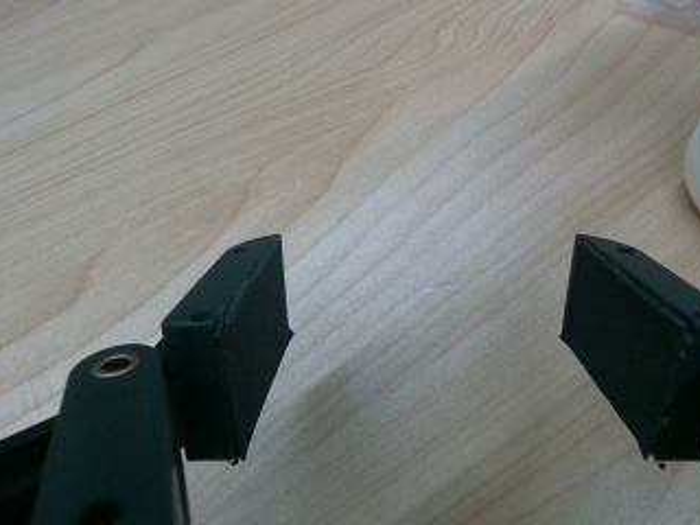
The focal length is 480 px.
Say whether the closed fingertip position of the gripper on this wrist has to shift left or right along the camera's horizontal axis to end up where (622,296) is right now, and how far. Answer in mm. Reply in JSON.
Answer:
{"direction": "right", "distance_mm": 29}

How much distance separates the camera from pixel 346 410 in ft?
0.375

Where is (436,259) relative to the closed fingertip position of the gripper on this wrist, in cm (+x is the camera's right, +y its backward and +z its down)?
(0.6, -2.2, -0.8)

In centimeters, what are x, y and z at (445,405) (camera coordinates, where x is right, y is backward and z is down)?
(2.3, -11.2, 3.4)

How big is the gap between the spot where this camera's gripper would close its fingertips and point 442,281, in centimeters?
2.0

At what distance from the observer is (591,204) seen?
13.9cm

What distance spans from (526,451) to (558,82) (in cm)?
13.4

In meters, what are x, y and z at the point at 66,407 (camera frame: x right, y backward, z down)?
(-0.035, -0.062, 0.018)

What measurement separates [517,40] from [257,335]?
16.7 cm

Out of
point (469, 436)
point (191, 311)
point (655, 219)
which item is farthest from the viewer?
point (655, 219)

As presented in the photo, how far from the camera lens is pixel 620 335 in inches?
3.15

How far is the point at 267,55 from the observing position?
0.194 metres

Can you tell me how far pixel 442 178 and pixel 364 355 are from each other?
0.064 metres

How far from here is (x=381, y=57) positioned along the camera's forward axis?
18.7 centimetres

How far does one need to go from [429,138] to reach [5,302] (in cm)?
13.6

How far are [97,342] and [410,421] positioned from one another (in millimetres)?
85

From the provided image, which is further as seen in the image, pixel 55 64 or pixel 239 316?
pixel 55 64

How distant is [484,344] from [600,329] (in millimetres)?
37

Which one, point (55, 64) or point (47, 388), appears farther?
point (55, 64)

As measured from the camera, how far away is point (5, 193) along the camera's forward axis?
0.540ft

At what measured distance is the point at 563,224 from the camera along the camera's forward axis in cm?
13.6

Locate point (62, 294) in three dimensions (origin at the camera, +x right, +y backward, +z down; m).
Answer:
(-0.081, -0.141, 0.009)

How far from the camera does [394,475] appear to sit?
0.105m

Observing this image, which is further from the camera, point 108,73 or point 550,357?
point 108,73

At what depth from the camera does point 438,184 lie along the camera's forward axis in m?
0.149

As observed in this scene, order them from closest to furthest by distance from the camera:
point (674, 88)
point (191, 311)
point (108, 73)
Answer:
1. point (191, 311)
2. point (674, 88)
3. point (108, 73)

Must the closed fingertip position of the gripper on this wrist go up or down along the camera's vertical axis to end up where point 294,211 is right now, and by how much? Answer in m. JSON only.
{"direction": "up", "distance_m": 0.023}
